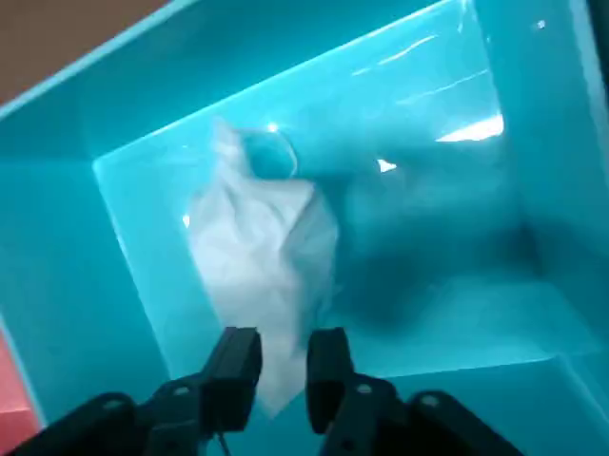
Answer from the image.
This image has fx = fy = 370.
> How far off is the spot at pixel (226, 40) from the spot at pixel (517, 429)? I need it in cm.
25.0 centimeters
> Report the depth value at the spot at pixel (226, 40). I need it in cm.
18.8 centimeters
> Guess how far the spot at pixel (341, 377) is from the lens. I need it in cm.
10.9 centimeters
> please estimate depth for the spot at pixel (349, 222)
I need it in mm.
244 millimeters
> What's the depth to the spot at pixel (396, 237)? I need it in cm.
23.7 centimeters
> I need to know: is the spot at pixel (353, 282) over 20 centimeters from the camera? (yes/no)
yes
